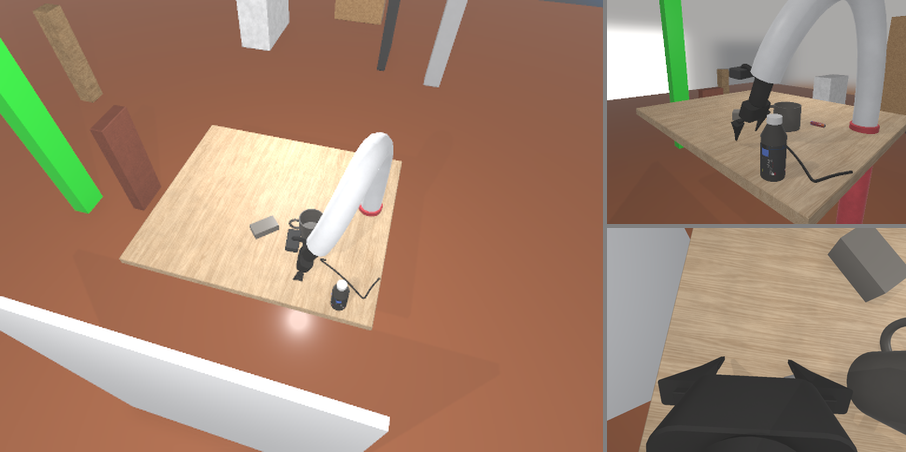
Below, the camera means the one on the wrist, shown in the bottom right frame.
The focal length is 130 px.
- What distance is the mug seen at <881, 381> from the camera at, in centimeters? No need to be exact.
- About 13 centimeters.
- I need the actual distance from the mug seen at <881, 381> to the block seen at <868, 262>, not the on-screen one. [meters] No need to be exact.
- 0.15 meters or so.
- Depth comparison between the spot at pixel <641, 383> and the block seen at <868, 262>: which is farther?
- The spot at pixel <641, 383> is the farther one.
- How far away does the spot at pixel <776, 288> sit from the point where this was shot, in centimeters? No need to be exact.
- Close to 19 centimeters.
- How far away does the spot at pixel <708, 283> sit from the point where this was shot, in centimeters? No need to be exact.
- Somewhere near 18 centimeters.
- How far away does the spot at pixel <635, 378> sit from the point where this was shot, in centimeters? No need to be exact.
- 54 centimeters or so.
